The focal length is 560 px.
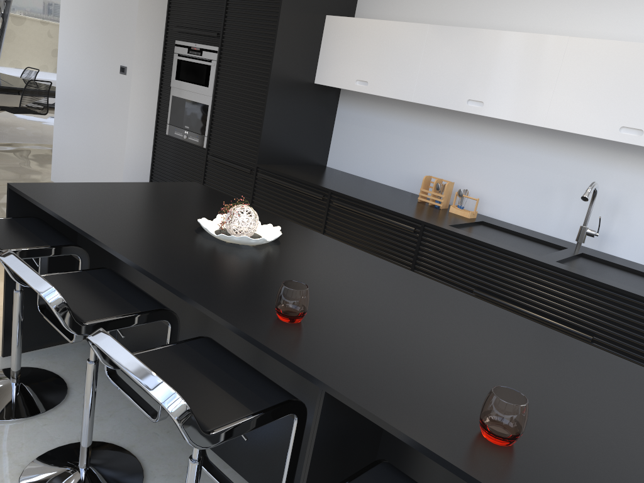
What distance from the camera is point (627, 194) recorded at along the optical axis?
3343mm

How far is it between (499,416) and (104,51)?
5.02 metres

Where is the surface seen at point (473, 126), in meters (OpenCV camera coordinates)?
(1.07, -0.81, 3.95)

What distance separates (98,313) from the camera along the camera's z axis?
1680mm

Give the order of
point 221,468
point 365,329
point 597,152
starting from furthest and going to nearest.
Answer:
point 597,152 → point 221,468 → point 365,329

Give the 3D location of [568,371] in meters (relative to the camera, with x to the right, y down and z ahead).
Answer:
(0.72, 0.38, 1.63)

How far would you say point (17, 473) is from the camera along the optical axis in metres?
2.00

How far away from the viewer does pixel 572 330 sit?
2.82m

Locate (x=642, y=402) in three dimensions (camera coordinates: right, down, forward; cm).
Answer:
(88, 44, 152)

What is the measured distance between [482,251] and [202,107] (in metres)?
2.68

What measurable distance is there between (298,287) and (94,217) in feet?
3.38

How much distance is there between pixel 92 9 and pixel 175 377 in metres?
4.81

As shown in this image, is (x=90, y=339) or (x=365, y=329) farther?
(x=365, y=329)

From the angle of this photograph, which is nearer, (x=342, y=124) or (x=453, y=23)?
(x=453, y=23)

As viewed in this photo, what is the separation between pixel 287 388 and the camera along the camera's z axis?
1.86 metres

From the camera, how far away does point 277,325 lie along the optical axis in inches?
61.5

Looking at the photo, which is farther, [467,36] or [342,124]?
[342,124]

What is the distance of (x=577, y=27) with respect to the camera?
3448 mm

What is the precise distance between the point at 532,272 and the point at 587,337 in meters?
0.41

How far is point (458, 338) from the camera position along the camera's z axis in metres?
1.72

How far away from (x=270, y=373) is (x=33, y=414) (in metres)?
1.12

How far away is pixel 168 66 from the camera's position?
492 centimetres

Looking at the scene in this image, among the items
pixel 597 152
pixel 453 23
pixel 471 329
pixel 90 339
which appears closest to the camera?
pixel 90 339
